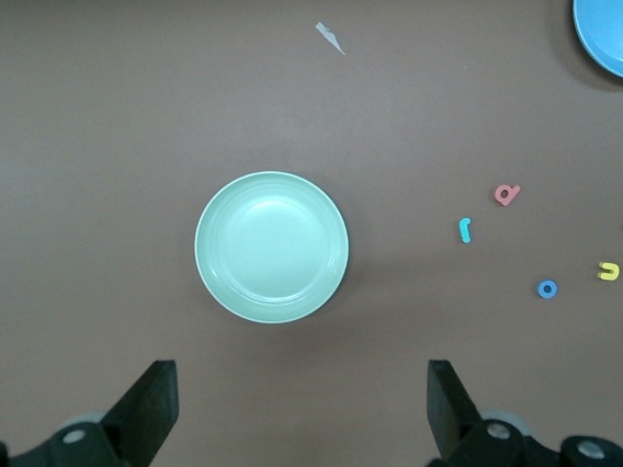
[request] The green plate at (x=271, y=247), left of the hand or right of it?
[reply] left
[request] How far is it, along the gripper's heading, from the fingertips to the green plate? Answer in millimeters. A rough figure will do.
[reply] 399
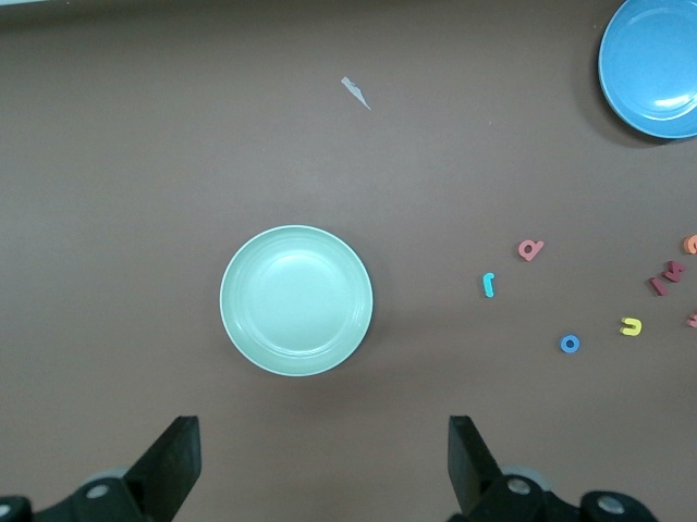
[request] The green plate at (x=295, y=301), left of the hand or right of it?
[reply] left
[request] How far is it, along the gripper's heading, from the fingertips to the green plate? Answer in millimeters. A rough figure will do.
[reply] 399
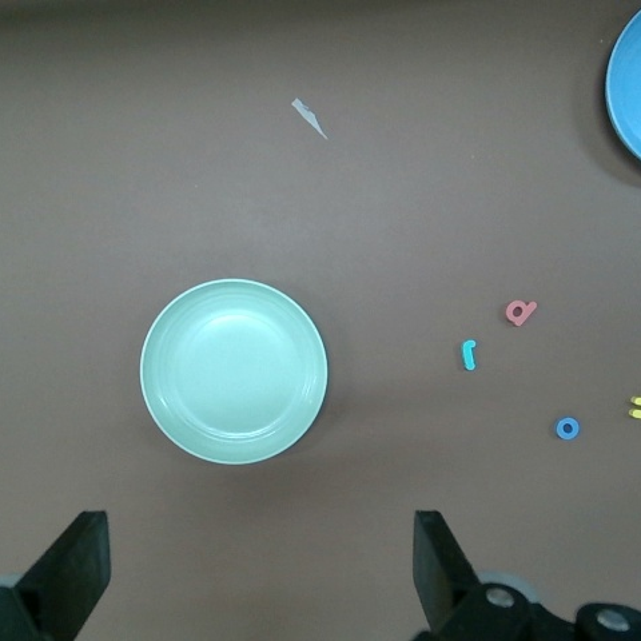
[request] The green plate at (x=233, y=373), left of the hand or right of it?
[reply] left
[request] How far is it, along the gripper's heading, from the fingertips to the green plate? Answer in millimeters. A rough figure will do.
[reply] 400
